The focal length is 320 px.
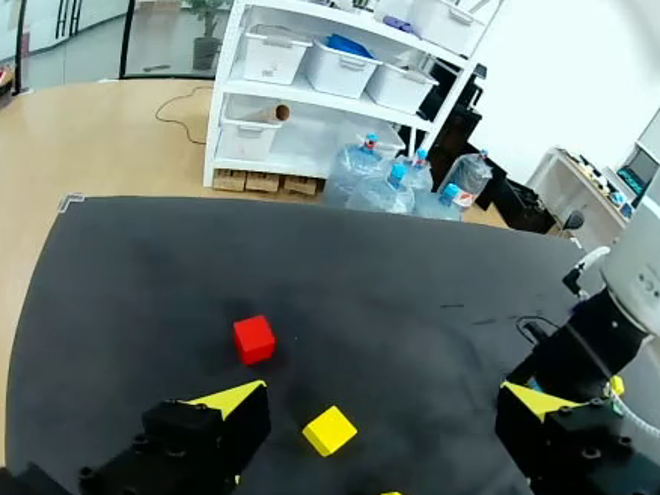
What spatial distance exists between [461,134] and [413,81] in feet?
1.860

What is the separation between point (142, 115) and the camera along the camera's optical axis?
1.979 m

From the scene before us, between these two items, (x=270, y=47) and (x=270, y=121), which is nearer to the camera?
(x=270, y=47)

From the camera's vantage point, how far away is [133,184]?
1459mm

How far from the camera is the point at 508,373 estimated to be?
0.339m

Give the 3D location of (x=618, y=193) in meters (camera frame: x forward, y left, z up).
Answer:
(1.870, -2.447, 0.546)

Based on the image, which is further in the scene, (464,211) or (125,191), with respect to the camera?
(464,211)

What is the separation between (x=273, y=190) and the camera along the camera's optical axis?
166.4 centimetres

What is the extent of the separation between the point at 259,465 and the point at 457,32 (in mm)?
1649

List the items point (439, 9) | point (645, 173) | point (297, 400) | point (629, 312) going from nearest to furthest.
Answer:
point (629, 312) → point (297, 400) → point (439, 9) → point (645, 173)

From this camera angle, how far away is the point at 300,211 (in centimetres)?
44.7

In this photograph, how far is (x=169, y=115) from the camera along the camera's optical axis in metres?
2.055

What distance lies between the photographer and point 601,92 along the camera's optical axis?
1.852 meters

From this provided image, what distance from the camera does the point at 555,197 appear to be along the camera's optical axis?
8.676 ft

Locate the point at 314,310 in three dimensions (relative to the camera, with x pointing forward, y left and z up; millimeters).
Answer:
(337, 18, -68)

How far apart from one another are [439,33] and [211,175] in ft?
4.284

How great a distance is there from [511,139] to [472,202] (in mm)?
845

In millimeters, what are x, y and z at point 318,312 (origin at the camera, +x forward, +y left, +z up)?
(338, 13, -69)

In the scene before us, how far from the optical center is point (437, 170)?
6.373ft

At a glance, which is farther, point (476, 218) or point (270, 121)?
point (476, 218)

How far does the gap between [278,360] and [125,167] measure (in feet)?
5.890

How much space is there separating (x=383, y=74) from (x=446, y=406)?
4.887 feet

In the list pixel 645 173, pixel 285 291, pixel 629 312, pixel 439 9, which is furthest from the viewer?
pixel 645 173
